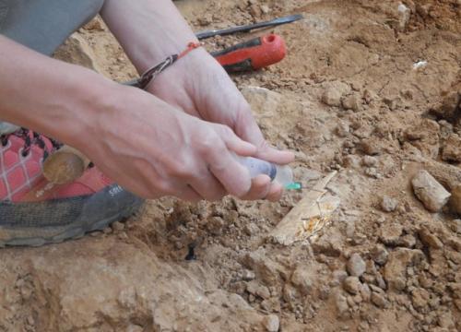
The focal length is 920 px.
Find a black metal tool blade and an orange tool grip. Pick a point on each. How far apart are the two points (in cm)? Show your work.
Black metal tool blade: pixel (249, 27), depth ≈ 103.4 cm
Orange tool grip: pixel (253, 53), depth ≈ 94.2 cm
Offset in the image plane ≈ 4.2 cm
Depth offset = 103.4 - 94.2 = 9.2 cm
Straight-line distance = √(offset in the image plane² + depth offset²) = √(4.2² + 9.2²) = 10.1 cm
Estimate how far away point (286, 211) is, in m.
0.793
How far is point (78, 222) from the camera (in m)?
0.754
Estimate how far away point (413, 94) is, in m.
0.929
